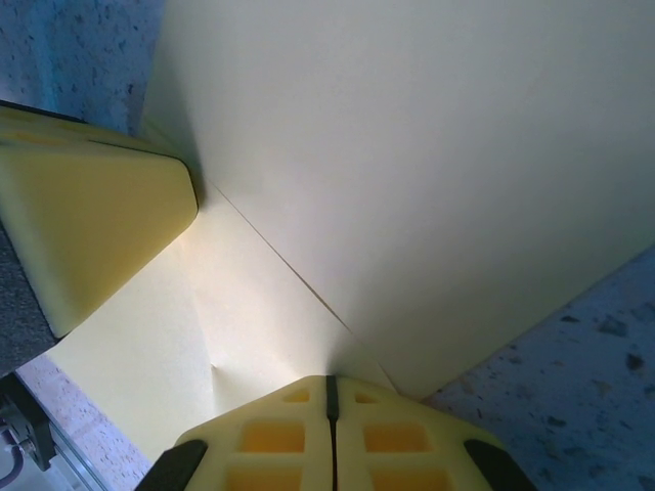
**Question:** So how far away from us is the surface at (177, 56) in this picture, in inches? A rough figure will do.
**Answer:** 3 in.

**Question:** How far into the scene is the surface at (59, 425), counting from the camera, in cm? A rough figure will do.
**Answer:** 27 cm.

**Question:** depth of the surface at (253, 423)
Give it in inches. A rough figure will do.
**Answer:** 3 in.

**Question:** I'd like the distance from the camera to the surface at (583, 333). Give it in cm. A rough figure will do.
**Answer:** 6 cm.

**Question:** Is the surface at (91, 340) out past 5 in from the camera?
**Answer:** Yes.

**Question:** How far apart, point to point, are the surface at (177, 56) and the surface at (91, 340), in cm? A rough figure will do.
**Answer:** 14 cm.

